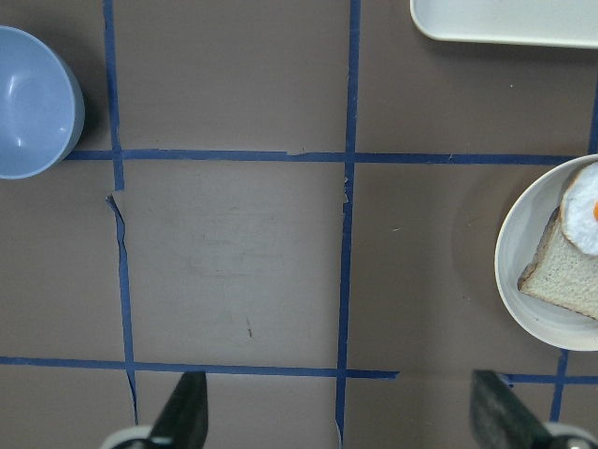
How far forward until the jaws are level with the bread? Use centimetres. 27.6 cm.
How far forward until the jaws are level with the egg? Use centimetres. 26.4 cm.
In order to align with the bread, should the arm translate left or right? Right.
